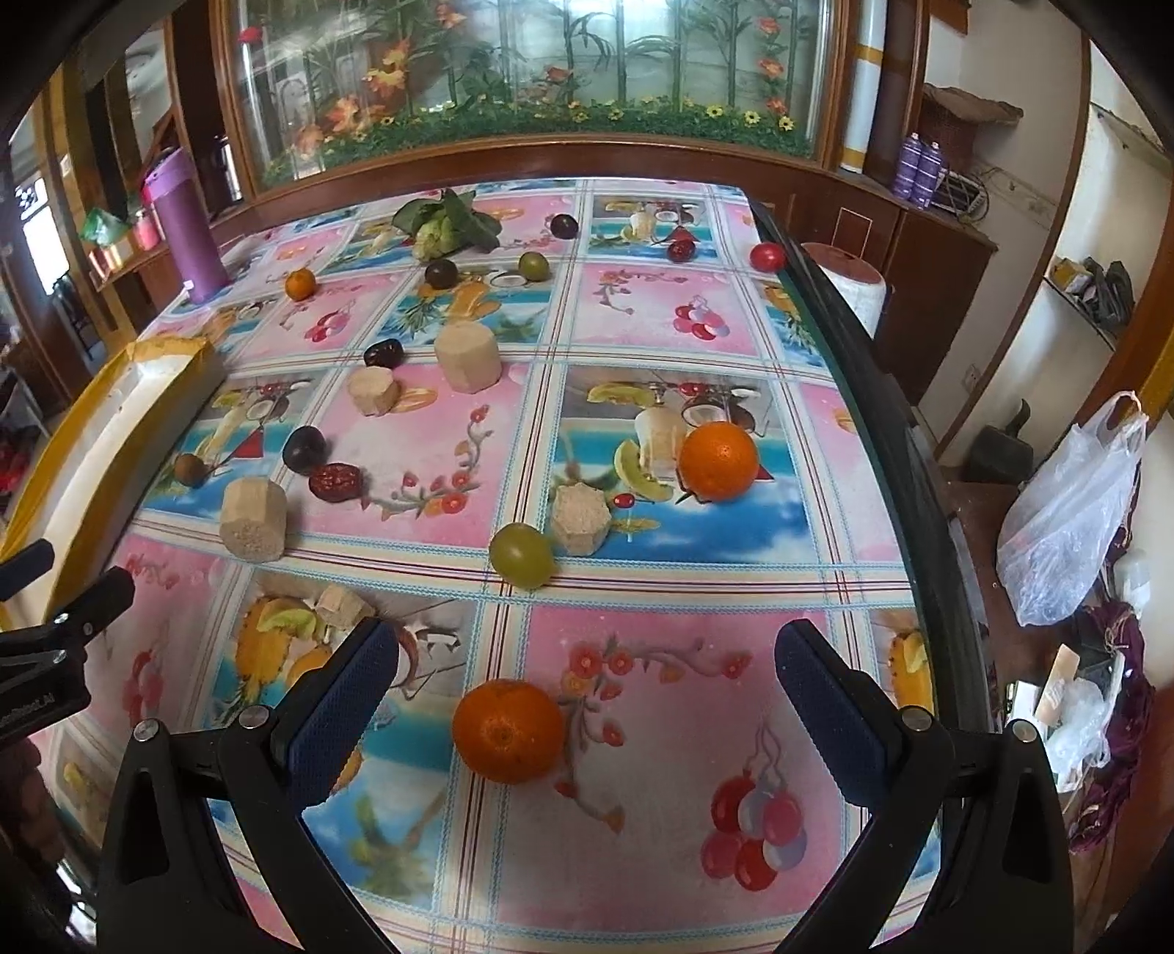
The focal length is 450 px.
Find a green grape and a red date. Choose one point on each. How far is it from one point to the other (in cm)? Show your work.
Green grape: at (522, 555), depth ≈ 16.6 cm
Red date: at (336, 481), depth ≈ 19.4 cm
Gap across the image ≈ 10.0 cm
Depth gap = 19.4 - 16.6 = 2.8 cm
Distance = √(gap across the image² + depth gap²) = √(10.0² + 2.8²) = 10.4 cm
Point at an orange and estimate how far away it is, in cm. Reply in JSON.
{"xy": [508, 731], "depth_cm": 11.8}
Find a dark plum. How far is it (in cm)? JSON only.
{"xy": [303, 448], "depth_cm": 20.3}
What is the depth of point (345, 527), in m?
0.20
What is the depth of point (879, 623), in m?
0.16
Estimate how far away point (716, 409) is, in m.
0.24
